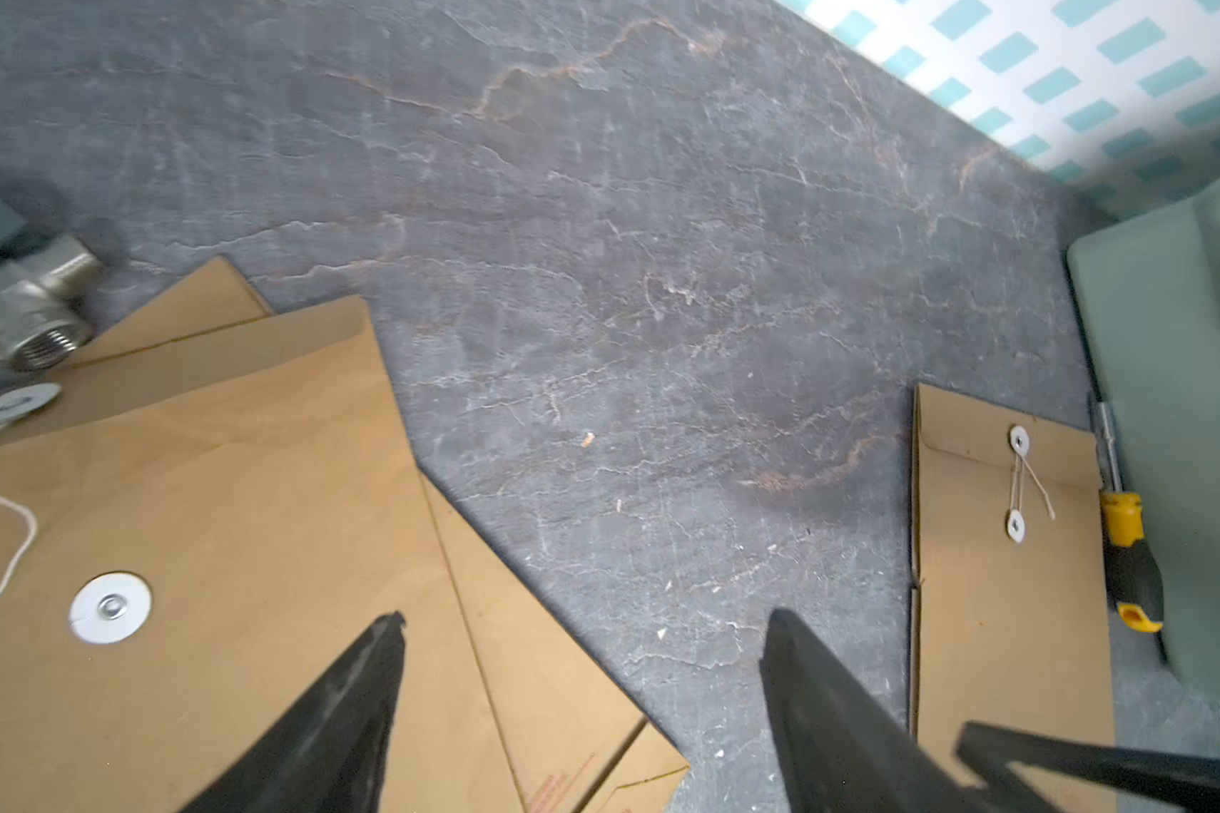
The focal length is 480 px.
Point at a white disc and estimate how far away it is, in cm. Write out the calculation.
Position in the image: (113, 605)
Opposite edges: (95, 578), (125, 637)
Apparent size = √((125 - 95)² + (637 - 578)²) = 66 px
Physical size ≈ 2.4 cm
Distance from the camera = focal length · physical size / apparent size = 480 · 2.4 / 66 = 17.5 cm
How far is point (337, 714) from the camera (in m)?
0.073
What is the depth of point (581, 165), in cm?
28.7
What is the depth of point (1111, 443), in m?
0.446
